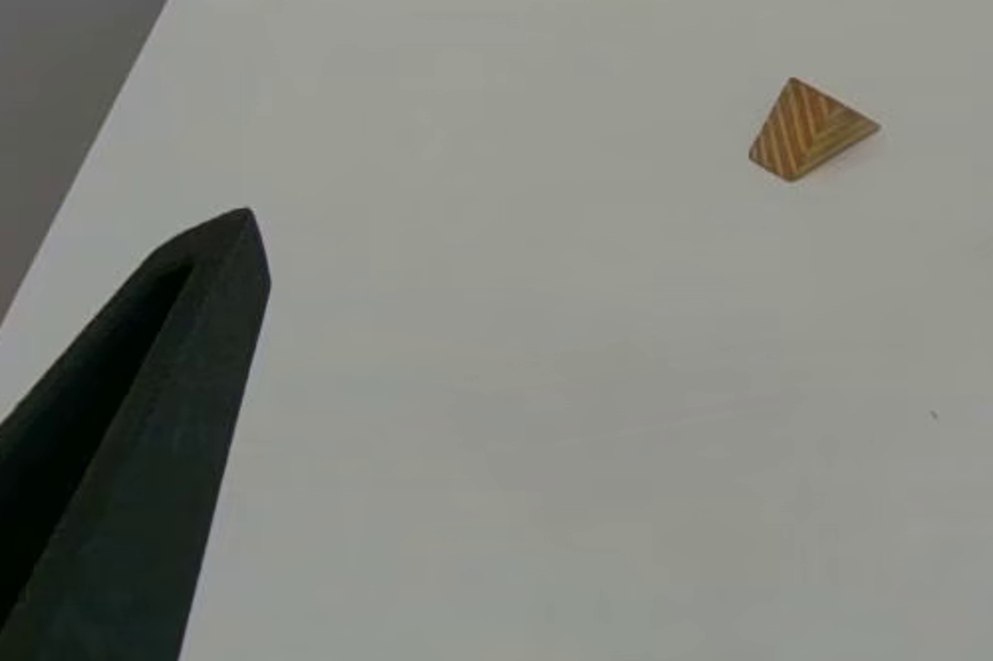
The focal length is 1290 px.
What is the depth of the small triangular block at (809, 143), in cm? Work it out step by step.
Actual span ~ 3.6 cm
Edge pixels: (787, 181), (836, 99)
Span in the image = sqrt((836 - 787)**2 + (181 - 99)**2) = 96 px
Distance from the camera = focal length * actual span / span in the image = 1290 * 3.6 / 96 = 48.4 cm
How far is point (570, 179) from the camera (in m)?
0.486
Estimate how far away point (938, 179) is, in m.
0.461
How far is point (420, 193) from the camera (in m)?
0.490
